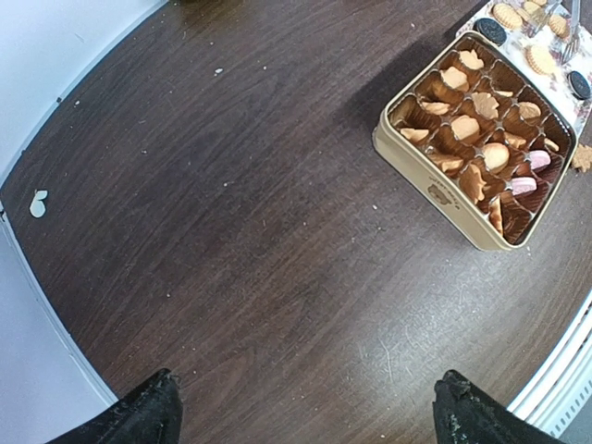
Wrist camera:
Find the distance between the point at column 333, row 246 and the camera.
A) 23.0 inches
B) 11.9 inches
B)
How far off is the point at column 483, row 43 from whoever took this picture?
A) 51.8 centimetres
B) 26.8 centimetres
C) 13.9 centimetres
B)
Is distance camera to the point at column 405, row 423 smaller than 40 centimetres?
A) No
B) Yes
B)
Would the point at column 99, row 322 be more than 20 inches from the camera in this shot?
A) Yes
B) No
B)
